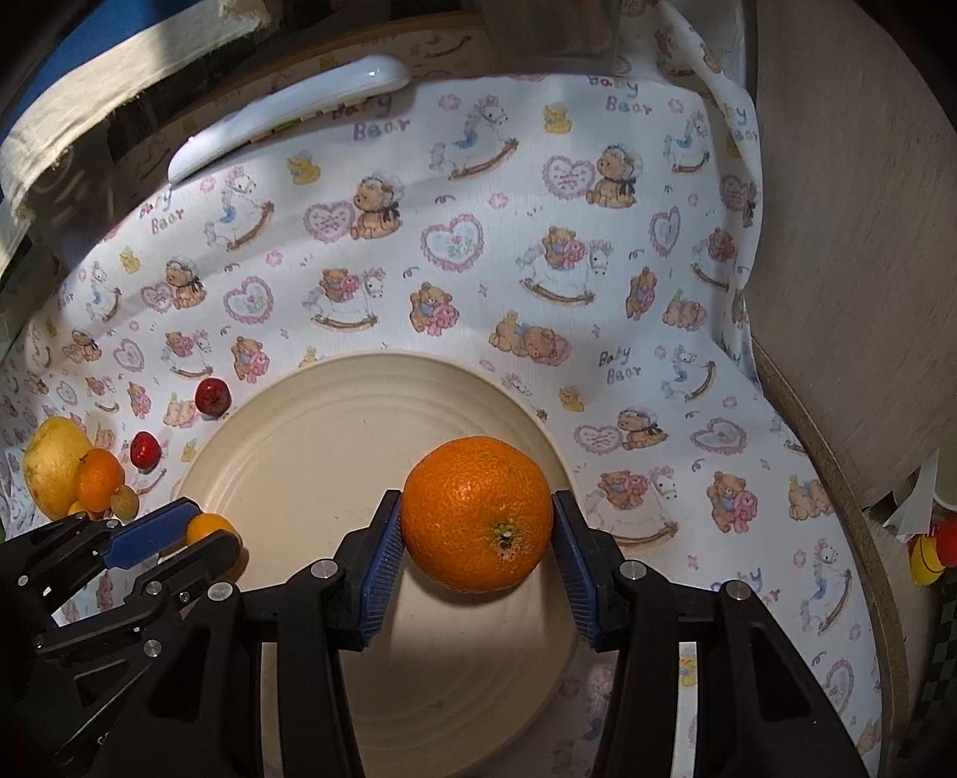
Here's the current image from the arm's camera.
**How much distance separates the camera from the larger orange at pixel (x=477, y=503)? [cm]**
9.6 cm.

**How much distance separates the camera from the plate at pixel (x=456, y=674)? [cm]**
10.5 cm.

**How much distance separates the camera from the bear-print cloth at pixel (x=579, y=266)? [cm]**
18.6 cm.

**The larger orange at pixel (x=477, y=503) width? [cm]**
4.5 cm.

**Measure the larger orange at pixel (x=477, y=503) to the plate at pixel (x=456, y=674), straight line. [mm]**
71 mm.

